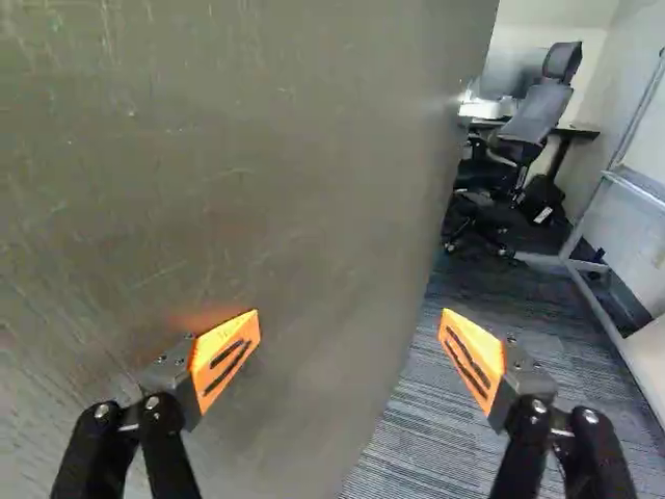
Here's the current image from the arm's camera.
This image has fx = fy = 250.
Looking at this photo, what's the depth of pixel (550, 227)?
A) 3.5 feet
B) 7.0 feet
B

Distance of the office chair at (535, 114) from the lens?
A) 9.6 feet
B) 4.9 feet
B

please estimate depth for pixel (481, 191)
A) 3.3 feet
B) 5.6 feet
B

